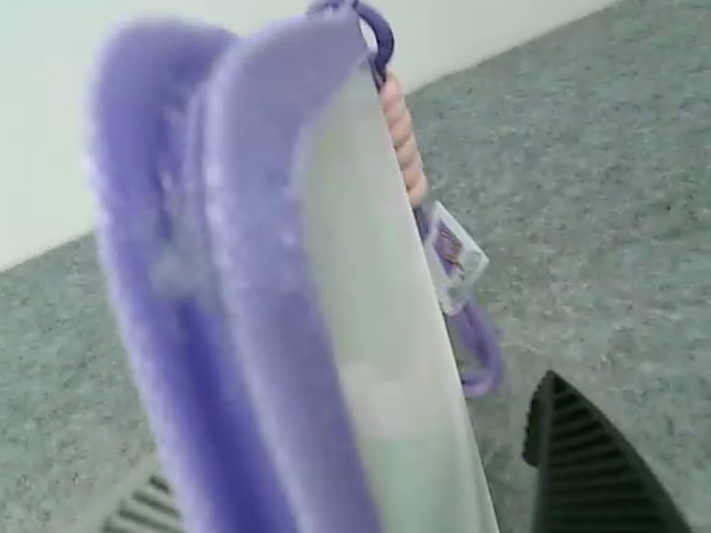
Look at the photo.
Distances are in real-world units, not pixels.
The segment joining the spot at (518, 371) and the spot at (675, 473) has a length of 6.4 cm.
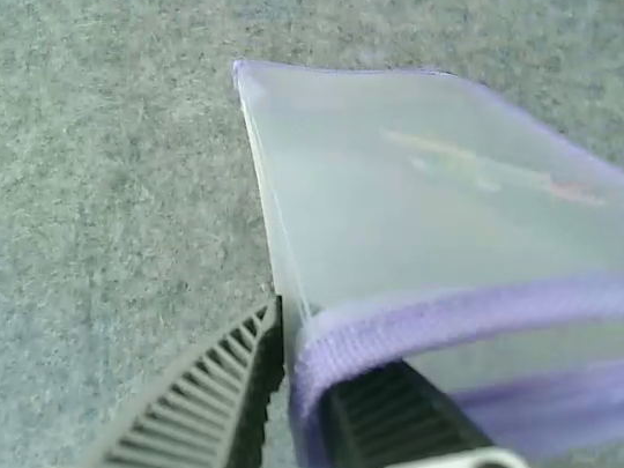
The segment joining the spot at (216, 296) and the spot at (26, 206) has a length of 9.3 cm.
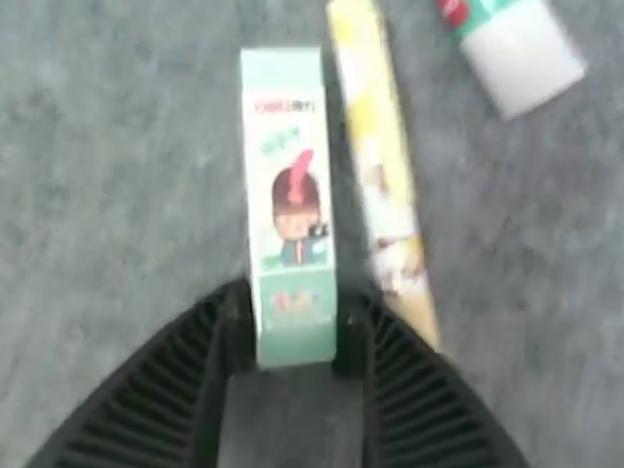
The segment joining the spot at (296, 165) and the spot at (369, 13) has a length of 4.3 cm.
